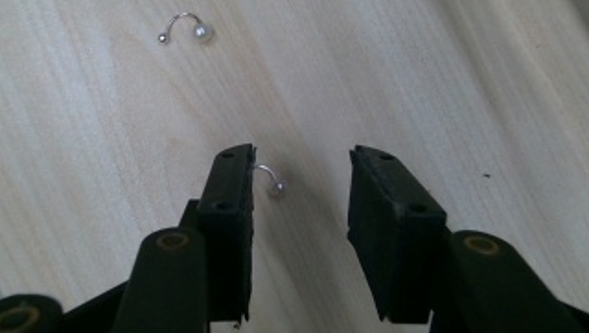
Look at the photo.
Compute the depth of the spot at (407,241) in camera coordinates. Write numbers in words.
seventy millimetres
how far away is the spot at (345,105) from the camera in this shot
Write numbers in words.
one hundred twenty-three millimetres
What's the spatial distance between the small curved stud located at (278,186) and the spot at (453,240)? Write numbers in words.
sixty-three millimetres
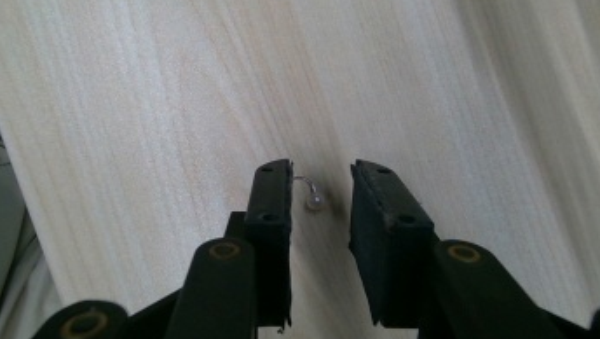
Compute the depth of the bead located at (311,194) in camera coordinates. Write numbers in words.
one hundred twenty-one millimetres
how far away is the spot at (128,74) from the camera in this shot
Write numbers in words.
one hundred twenty millimetres
What's the spatial distance between the bead located at (311,194) and the spot at (299,112)? Write numbers in words.
twenty-six millimetres
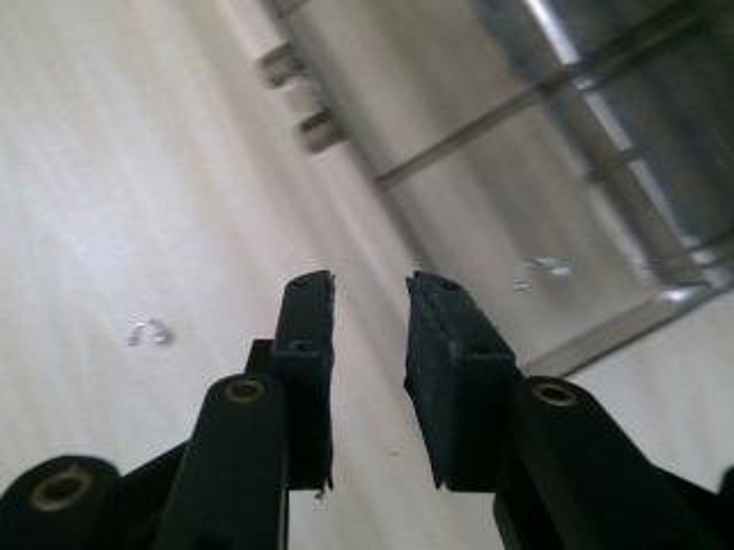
Compute the depth of the spot at (436,409) in camera coordinates. Write numbers in words.
eighty millimetres
how far away is the drawer box located at (569,147) from the camera in this shot
Write numbers in words.
two hundred one millimetres
What's the spatial distance between the spot at (436,409) and the drawer box located at (569,147)? Write numbers in words.
one hundred fifty-six millimetres
